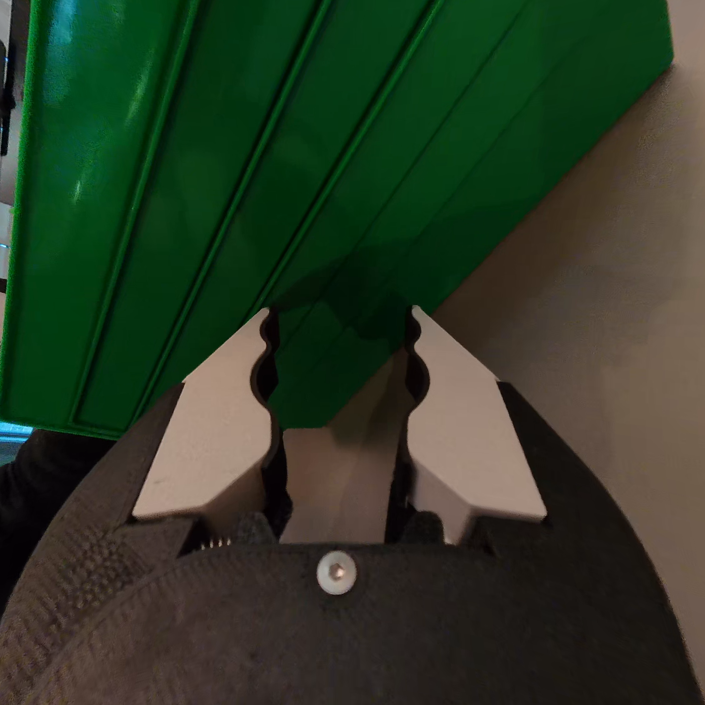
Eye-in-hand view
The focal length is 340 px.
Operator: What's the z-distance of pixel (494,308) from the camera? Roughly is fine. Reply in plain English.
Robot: The range from the camera to pixel (494,308) is 17 cm.
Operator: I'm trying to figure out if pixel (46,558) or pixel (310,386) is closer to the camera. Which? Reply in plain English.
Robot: Pixel (46,558) and pixel (310,386) differ in depth, and the closer of them is pixel (46,558).
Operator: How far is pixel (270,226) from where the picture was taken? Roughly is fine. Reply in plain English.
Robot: The estimated depth of pixel (270,226) from the camera is 12 cm.
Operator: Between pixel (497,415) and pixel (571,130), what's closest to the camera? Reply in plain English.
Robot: The nearer to the camera, of pixel (497,415) and pixel (571,130), is pixel (497,415).
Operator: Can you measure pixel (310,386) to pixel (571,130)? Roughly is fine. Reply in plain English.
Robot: Taking depth into account, pixel (310,386) and pixel (571,130) are 18 cm apart.
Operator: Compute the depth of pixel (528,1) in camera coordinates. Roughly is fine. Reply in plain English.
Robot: Looking through the camera, pixel (528,1) is about 10 cm away.
